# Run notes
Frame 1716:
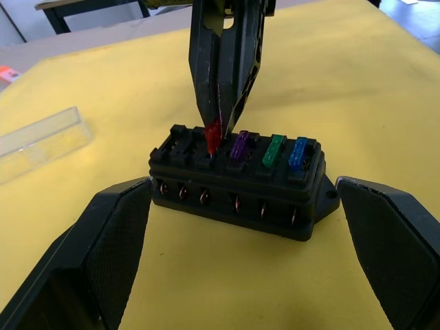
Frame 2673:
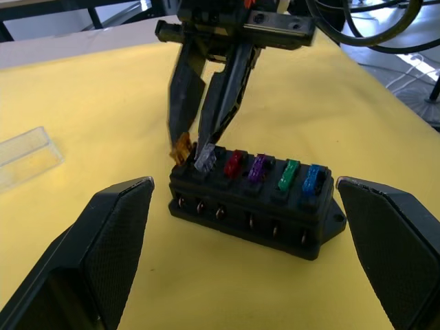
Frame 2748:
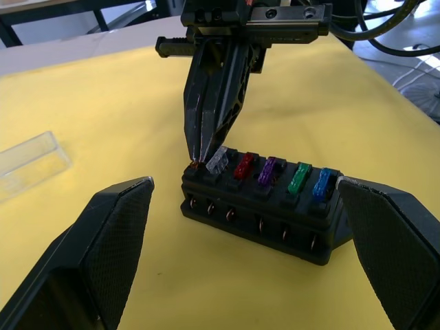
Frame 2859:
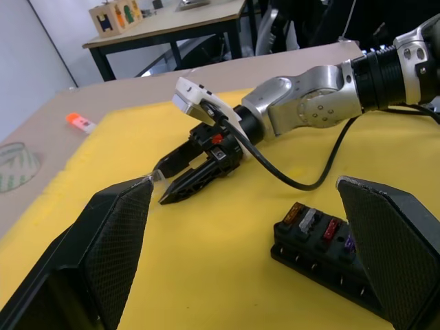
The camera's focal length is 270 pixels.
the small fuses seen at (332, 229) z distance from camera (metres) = 0.196
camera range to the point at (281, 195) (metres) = 0.271
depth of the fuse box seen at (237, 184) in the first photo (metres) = 0.137
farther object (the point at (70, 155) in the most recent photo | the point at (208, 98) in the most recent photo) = point at (70, 155) in the most recent photo
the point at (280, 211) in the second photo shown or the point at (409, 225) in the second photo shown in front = point at (409, 225) in the second photo shown
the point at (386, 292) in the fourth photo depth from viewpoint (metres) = 0.074
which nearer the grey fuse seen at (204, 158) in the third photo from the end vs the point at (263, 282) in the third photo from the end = point at (263, 282) in the third photo from the end
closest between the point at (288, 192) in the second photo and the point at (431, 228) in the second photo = point at (431, 228) in the second photo
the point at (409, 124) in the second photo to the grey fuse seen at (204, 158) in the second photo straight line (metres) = 0.172
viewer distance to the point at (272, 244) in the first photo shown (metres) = 0.137
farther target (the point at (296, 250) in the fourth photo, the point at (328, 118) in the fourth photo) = point at (328, 118) in the fourth photo
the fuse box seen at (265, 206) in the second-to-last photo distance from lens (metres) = 0.141
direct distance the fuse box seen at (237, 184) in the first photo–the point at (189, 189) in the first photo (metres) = 0.034
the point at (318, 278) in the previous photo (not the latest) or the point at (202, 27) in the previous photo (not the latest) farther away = point at (202, 27) in the previous photo (not the latest)
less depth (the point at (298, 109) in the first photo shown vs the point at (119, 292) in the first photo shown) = point at (119, 292) in the first photo shown
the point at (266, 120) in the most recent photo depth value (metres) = 0.305
